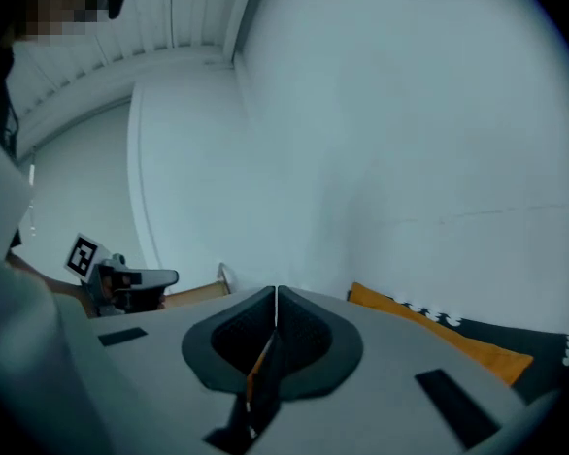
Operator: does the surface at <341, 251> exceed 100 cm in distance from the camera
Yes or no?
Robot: No
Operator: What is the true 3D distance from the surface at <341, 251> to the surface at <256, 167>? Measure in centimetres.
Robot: roughly 84 cm
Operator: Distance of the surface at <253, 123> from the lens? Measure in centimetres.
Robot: I'd say 95 cm.
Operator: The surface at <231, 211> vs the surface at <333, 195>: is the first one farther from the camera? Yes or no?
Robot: Yes
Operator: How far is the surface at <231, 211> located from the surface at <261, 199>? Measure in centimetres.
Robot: 24 cm
